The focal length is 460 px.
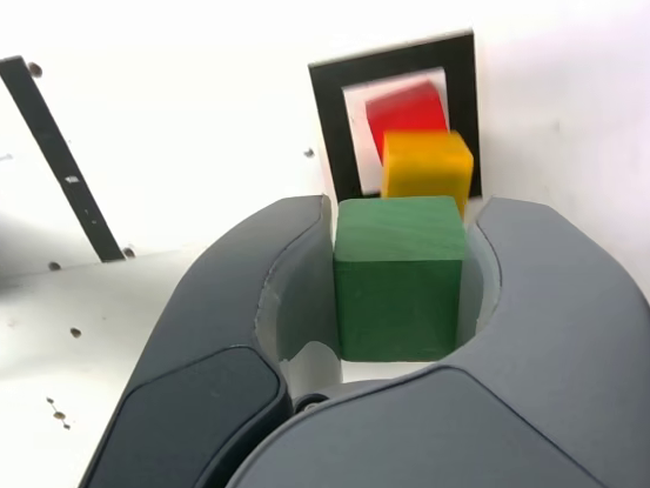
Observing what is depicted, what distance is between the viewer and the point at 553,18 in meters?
0.254

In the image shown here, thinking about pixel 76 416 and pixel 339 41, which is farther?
pixel 76 416

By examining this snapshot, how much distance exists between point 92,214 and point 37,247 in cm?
5.9

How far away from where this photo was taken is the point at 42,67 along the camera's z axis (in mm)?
283

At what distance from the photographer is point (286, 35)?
0.267m

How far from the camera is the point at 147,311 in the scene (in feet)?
1.233

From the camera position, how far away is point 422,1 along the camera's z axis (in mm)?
253

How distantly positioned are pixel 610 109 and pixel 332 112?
17.1 centimetres

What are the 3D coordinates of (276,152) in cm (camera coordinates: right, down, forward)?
(-3.2, -6.0, 30.2)

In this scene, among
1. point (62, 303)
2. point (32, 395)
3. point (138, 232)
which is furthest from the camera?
point (32, 395)

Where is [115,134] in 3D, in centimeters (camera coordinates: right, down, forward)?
(-13.8, -7.2, 30.2)

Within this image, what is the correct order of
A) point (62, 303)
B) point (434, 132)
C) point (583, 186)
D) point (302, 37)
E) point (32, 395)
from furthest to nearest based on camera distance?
point (32, 395), point (62, 303), point (583, 186), point (302, 37), point (434, 132)

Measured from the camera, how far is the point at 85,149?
30.8cm

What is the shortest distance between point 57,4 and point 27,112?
2.89 inches

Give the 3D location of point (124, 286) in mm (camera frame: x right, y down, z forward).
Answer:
(-159, 34, 364)

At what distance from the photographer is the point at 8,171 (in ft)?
1.048

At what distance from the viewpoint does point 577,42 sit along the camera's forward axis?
10.21 inches

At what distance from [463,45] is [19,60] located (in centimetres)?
27.0

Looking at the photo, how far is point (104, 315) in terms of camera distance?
38.1 centimetres

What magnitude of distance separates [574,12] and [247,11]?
18.4 centimetres

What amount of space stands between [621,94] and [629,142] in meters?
0.033

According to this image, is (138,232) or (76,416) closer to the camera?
(138,232)

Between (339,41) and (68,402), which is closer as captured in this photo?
(339,41)
